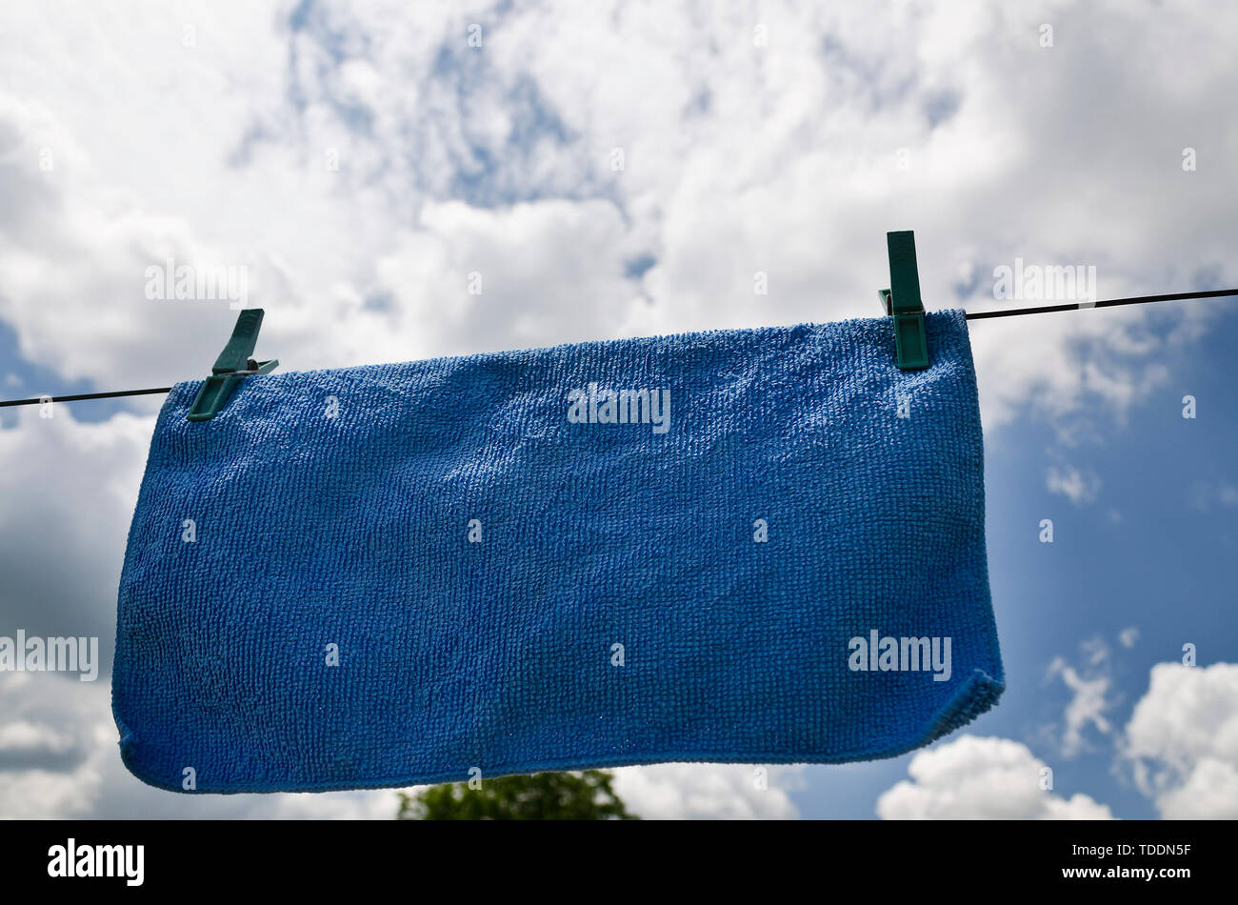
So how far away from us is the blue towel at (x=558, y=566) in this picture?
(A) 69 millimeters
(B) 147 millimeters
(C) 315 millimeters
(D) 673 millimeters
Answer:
D
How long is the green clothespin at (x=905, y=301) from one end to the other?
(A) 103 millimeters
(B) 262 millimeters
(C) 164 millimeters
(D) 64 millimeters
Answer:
D
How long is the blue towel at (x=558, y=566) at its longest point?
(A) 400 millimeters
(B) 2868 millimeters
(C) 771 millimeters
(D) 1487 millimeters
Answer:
A
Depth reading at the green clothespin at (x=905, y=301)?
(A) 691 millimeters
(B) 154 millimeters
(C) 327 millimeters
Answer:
A
